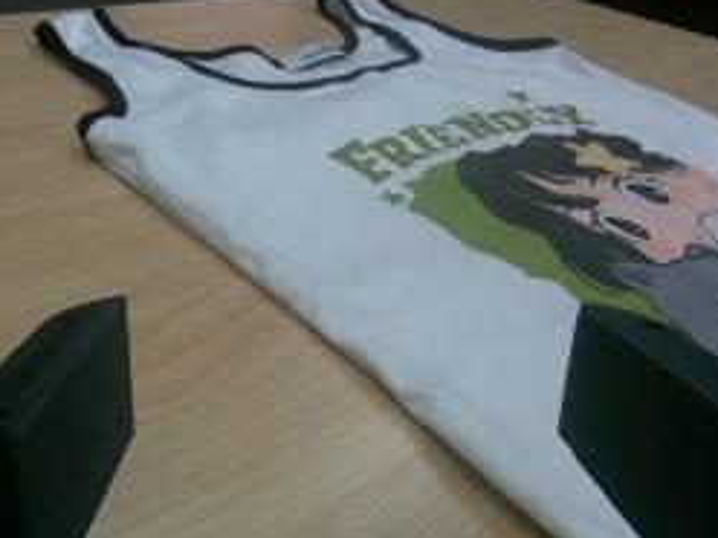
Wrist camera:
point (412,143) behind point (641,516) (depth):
22.3 cm.
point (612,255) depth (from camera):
25.2 cm.
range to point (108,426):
8.8 cm.
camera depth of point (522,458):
16.2 cm.
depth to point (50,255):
20.4 cm.
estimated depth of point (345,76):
37.3 cm.
